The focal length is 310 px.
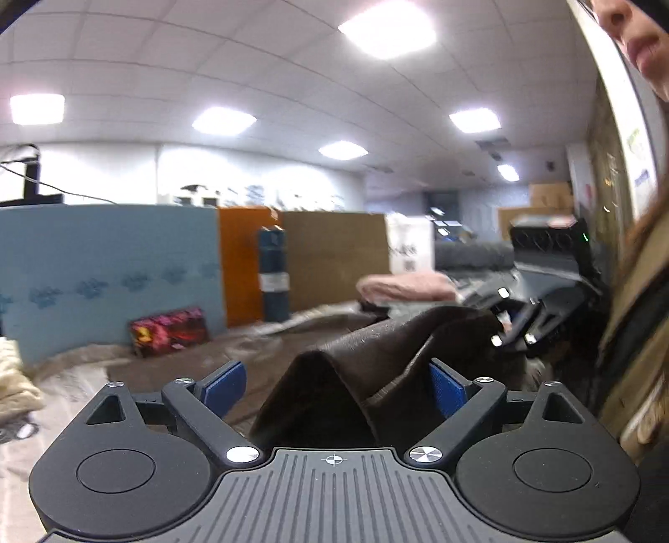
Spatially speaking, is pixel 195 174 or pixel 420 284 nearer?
pixel 420 284

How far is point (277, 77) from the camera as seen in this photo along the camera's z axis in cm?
249.8

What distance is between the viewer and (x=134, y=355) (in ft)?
1.45

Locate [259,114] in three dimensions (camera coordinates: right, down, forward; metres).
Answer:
(-0.919, -2.076, 3.279)

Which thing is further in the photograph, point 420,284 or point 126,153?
point 126,153

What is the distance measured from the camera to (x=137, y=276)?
463 millimetres

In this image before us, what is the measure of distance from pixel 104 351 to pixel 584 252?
2.042ft

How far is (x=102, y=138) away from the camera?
114.43 inches

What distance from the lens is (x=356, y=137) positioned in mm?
4122

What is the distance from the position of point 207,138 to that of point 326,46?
2.45m

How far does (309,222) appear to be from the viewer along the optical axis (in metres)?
0.84

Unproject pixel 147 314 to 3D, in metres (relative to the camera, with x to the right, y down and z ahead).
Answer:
(-0.331, 0.047, 0.479)

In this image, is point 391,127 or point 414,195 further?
point 414,195

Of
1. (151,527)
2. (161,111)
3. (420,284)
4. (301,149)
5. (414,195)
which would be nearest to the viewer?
(151,527)

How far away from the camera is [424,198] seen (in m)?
5.71

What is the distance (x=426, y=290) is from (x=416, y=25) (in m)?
2.06

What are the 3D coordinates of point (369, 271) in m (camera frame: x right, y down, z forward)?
(0.103, -0.050, 0.969)

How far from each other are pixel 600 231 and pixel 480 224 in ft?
8.64

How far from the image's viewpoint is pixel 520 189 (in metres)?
4.68

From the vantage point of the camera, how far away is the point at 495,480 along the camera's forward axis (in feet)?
0.14

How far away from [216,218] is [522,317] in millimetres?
594

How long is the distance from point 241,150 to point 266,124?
3.272 feet

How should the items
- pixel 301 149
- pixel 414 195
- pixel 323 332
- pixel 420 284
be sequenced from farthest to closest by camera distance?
1. pixel 414 195
2. pixel 301 149
3. pixel 420 284
4. pixel 323 332
